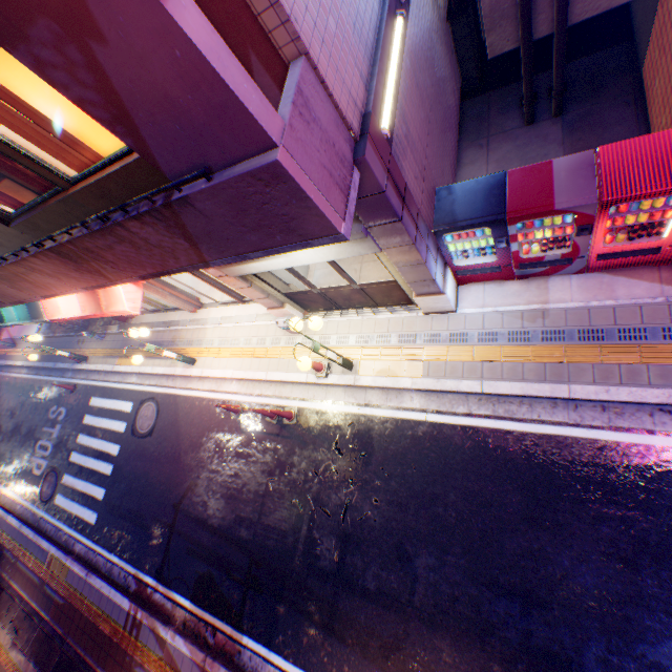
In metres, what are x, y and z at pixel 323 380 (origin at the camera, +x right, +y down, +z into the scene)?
(-0.30, 1.10, 8.28)

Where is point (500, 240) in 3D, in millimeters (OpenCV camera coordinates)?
(2726, -1576, 5574)

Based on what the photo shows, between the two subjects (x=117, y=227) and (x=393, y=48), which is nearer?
(x=117, y=227)

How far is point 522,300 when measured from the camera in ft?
21.6

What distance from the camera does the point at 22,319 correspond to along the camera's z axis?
41.6 feet

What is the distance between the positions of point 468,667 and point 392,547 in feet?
6.39

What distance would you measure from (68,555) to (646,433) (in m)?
15.9

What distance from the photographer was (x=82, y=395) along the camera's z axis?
47.8 ft

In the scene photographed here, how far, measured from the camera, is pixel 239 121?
2543 mm

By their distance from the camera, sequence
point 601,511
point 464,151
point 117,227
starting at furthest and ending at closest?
point 464,151 → point 601,511 → point 117,227

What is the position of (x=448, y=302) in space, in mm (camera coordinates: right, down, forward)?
(2275, -667, 6773)

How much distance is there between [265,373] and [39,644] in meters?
10.9

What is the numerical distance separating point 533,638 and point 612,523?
2.12m

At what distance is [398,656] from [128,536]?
28.3ft

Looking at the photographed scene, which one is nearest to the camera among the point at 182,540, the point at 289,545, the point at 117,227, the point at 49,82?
the point at 49,82

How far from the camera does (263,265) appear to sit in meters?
6.44

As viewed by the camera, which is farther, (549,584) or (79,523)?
(79,523)

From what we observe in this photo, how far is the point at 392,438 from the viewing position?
7.18 meters

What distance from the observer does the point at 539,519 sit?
5.53 m

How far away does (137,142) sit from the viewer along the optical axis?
290 cm

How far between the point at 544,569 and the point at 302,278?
664 cm

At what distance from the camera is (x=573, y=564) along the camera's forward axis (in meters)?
5.15

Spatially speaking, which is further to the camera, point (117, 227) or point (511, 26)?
point (511, 26)
